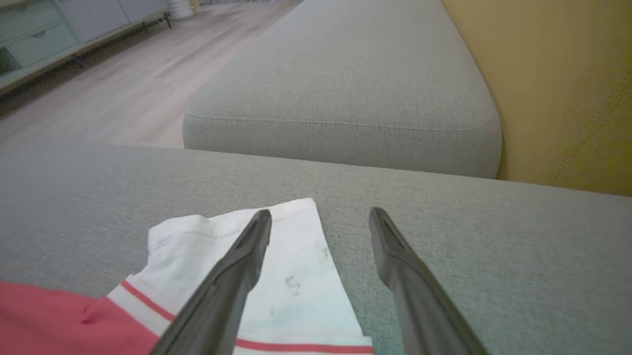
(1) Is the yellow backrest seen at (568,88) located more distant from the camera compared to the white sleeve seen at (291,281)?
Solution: Yes.
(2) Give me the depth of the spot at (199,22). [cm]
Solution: The camera is 243.4 centimetres from the spot at (199,22).
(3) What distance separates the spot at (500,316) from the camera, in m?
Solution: 0.132 metres, roughly.
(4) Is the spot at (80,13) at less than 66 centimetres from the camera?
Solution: No.
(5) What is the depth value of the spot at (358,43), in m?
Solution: That's 0.482 metres.
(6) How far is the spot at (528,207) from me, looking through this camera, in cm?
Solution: Depth: 19.1 centimetres.
